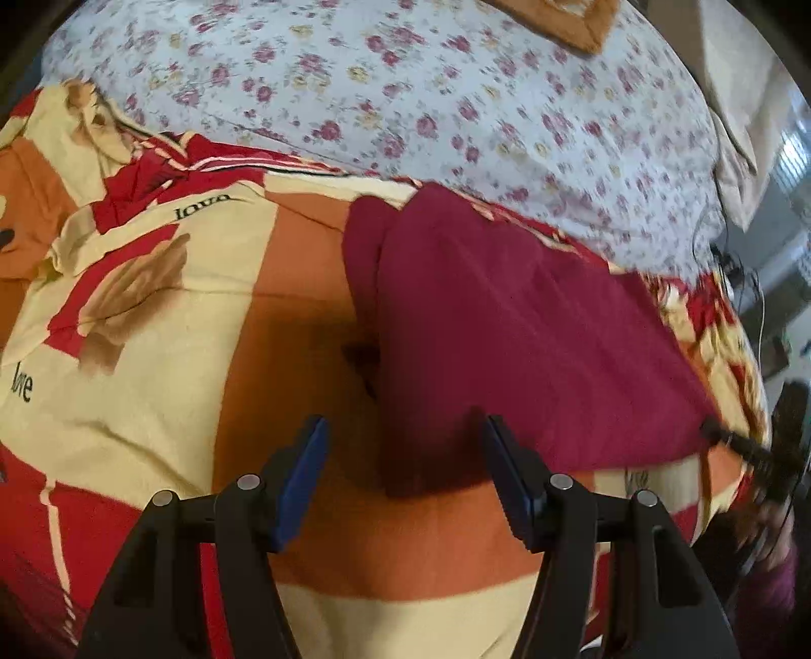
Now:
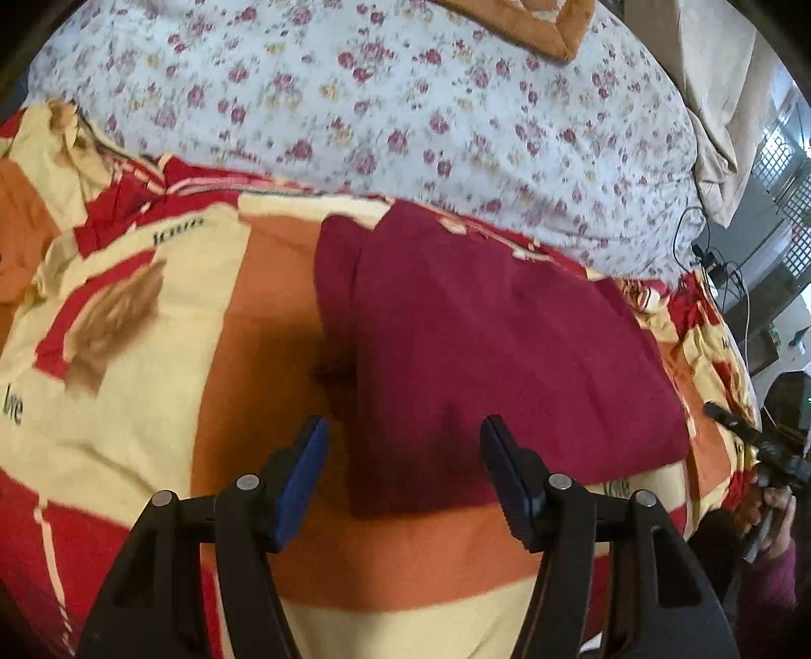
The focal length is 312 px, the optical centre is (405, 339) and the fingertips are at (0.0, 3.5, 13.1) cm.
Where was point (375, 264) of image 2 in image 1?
[402, 246]
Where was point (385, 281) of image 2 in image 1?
[413, 263]
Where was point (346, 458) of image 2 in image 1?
[375, 441]
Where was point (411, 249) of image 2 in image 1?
[439, 233]
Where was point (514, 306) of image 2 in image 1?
[541, 296]
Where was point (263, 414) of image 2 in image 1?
[288, 396]
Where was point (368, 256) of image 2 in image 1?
[395, 238]
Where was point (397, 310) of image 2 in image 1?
[423, 293]
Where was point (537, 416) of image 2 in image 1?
[557, 407]
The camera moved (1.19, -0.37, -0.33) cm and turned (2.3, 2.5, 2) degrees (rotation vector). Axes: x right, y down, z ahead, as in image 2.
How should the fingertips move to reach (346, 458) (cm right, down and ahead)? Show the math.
Match in image 1: (375, 441)
Lens distortion: too large to triangulate
Depth ≈ 15.7 cm
Right of the camera ≈ -3.2 cm
Down from the camera ≈ 6.4 cm
From the fingertips = (right, down, depth) - fingertips = (-3.2, 6.4, 15.7) - (0.0, 3.5, 13.1) = (-3.2, 2.9, 2.6) cm
Between the fingers? no
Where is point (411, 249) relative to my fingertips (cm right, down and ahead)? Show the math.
Match in image 1: (439, 233)
Lens distortion: too large to triangulate
Depth ≈ 20.6 cm
Right of the camera ≈ 0.4 cm
Down from the camera ≈ -6.1 cm
From the fingertips = (right, down, depth) - fingertips = (0.4, -6.1, 20.6) - (0.0, 3.5, 13.1) = (0.4, -9.6, 7.5) cm
Between the fingers? no
